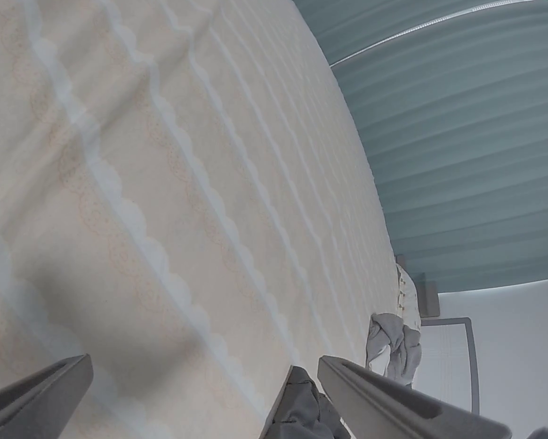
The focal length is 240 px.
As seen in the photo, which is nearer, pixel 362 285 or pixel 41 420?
pixel 41 420

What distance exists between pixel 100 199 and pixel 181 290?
3.17 inches

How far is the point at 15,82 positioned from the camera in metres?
0.077

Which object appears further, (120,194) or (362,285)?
(362,285)

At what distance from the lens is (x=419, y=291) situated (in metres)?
1.714

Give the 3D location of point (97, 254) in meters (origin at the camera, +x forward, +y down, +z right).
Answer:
(0.108, 0.018, -0.094)

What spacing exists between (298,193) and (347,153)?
48.9 centimetres

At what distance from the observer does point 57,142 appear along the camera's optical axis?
9.6 centimetres

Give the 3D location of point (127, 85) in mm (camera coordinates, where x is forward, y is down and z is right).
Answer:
(143, -100, -98)

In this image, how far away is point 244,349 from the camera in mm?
196

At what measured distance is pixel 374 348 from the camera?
57.4 cm

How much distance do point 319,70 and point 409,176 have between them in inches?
39.70

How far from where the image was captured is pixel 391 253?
134.7cm

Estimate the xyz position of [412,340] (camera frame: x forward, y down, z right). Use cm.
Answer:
(62.0, 31.9, 40.5)

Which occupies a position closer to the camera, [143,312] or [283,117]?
[143,312]

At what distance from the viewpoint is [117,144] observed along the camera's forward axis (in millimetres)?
132

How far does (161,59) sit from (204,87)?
0.054 meters

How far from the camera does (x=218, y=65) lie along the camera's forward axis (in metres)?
0.257

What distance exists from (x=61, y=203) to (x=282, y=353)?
0.247 m

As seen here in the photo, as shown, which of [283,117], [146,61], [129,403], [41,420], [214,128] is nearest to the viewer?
[41,420]

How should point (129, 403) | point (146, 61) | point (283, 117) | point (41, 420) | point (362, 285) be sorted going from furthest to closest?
point (362, 285) → point (283, 117) → point (146, 61) → point (129, 403) → point (41, 420)

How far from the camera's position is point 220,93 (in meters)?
0.245
